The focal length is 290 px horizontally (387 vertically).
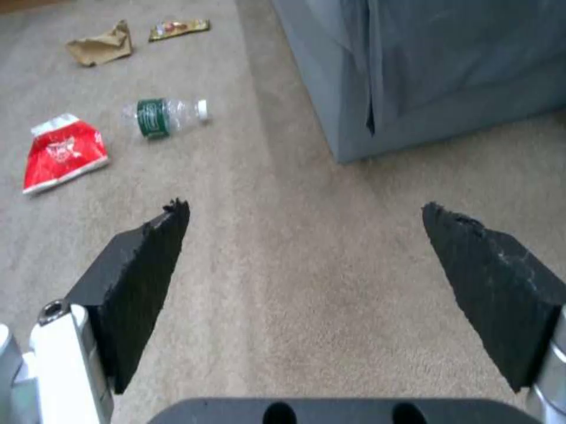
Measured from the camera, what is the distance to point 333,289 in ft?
1.379

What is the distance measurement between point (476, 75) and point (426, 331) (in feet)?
0.957

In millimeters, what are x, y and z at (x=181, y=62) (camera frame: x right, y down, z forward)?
(-306, -340, 857)

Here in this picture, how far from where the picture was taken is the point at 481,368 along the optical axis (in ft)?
1.135

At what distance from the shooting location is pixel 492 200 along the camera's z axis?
1.565 ft

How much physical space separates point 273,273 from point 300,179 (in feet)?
0.539

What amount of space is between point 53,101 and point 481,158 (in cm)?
106.4

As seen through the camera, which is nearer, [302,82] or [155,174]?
[155,174]

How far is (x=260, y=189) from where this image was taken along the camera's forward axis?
1.782 feet

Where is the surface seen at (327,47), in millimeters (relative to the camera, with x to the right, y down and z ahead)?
(73, -206, 474)

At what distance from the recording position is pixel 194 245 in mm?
489

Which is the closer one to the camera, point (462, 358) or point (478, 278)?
point (478, 278)

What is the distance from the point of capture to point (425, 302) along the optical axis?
39.6 cm

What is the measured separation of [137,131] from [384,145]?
52.8 cm

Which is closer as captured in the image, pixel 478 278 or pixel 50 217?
pixel 478 278

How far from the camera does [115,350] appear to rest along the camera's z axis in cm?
6.7

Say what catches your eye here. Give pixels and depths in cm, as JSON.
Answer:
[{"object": "bottle", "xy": [162, 113], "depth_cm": 62.7}]

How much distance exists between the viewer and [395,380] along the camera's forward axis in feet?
1.143
